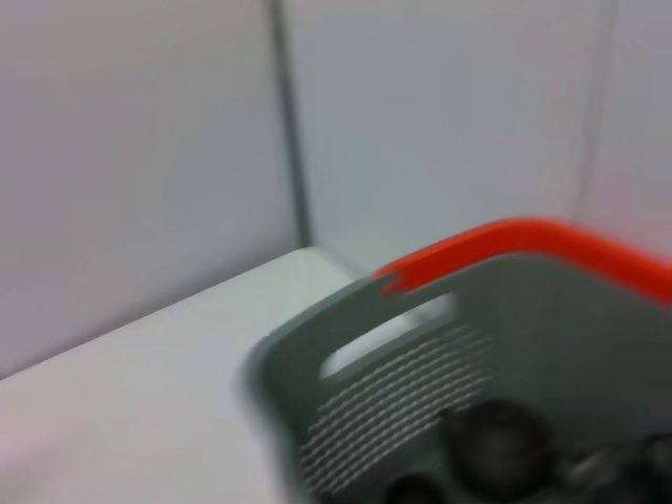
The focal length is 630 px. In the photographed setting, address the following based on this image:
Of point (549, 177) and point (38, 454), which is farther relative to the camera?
point (38, 454)

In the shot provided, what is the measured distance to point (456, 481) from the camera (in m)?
0.51

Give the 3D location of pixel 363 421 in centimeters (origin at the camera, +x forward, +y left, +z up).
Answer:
(47.5, -1.6, -12.5)

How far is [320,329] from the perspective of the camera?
16.09 inches

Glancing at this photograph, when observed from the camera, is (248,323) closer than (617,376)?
No

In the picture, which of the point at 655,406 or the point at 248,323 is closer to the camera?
the point at 655,406

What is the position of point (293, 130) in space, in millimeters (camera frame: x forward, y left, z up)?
(770, 59, 149)

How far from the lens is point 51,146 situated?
0.63 m

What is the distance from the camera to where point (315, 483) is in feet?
1.54

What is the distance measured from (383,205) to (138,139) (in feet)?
0.88

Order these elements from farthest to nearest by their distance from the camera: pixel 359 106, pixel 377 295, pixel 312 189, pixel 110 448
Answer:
pixel 312 189 > pixel 359 106 > pixel 110 448 > pixel 377 295

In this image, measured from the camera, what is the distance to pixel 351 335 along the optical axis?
0.43 metres

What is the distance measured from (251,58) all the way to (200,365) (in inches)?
13.23

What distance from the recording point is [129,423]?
604 mm

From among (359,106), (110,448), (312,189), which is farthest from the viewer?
(312,189)

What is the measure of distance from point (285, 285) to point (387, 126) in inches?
9.33

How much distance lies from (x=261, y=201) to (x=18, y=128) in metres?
0.28

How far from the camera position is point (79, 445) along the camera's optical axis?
23.21 inches

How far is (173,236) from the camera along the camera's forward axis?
2.438ft

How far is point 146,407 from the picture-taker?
61.8 centimetres

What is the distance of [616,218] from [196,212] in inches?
18.42

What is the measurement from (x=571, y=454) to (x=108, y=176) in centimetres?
51.4

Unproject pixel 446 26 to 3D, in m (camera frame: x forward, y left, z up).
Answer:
(0.521, -0.085, 0.185)
